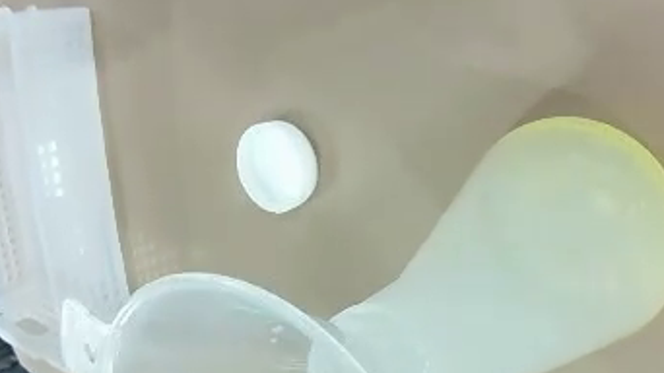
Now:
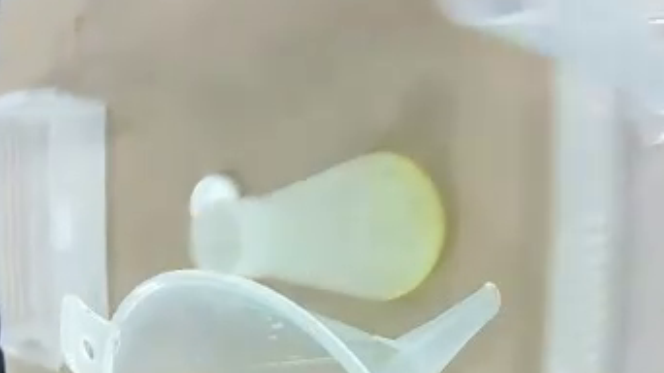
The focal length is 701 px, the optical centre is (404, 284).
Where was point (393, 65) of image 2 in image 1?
out of view
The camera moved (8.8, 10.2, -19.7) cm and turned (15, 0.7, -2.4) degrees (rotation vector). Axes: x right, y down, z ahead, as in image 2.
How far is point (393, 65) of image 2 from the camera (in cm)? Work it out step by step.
Same point in image 1: out of view, so can't triangulate
Depth by eye ≈ 49.5 cm
